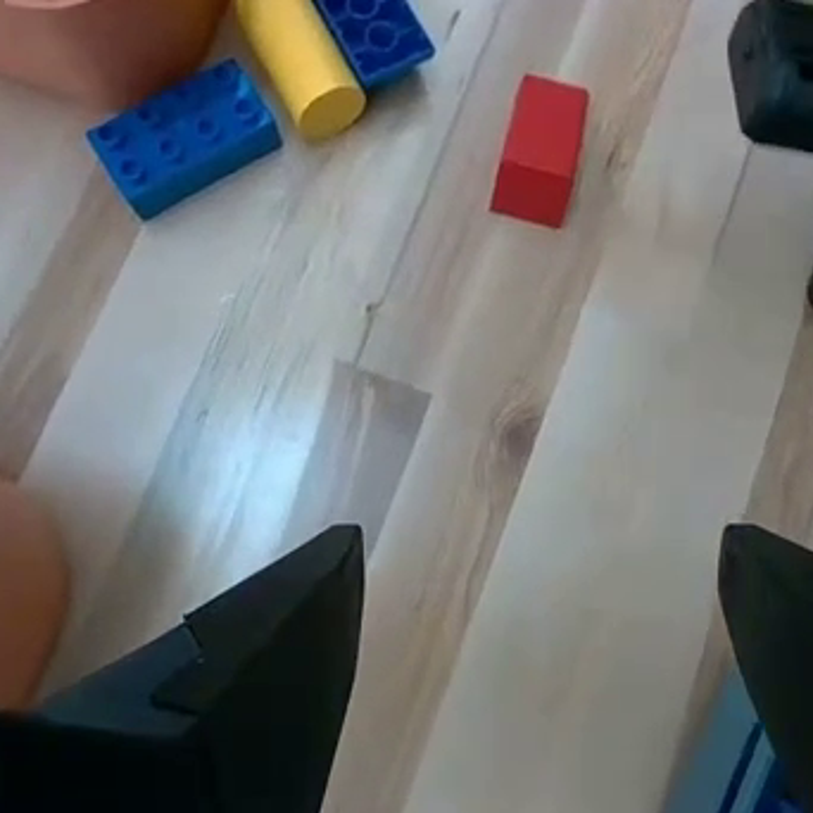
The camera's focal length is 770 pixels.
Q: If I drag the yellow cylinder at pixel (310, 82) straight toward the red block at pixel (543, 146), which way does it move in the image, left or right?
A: right
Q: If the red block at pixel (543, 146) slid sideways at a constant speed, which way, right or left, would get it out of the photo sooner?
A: right
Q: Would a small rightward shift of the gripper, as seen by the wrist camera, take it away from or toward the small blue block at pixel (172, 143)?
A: away from
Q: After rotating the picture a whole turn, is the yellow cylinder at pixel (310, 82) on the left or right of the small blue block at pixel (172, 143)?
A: right
